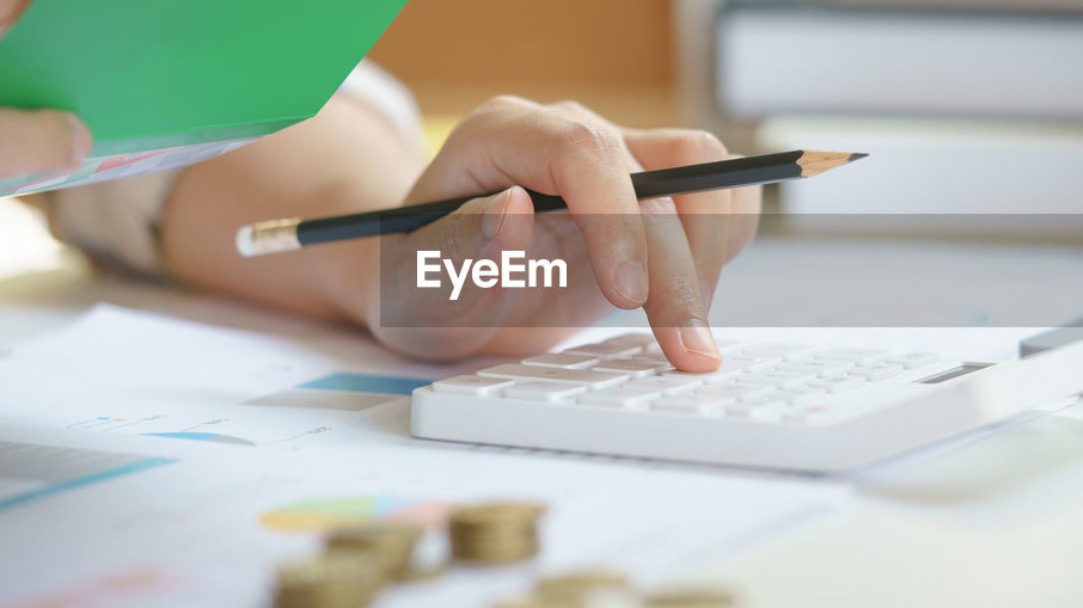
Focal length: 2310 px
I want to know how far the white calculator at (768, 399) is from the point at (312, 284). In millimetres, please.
Roughly 261 mm
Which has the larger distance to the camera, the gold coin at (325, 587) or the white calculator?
The white calculator
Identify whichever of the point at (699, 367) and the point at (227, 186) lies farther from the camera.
The point at (227, 186)
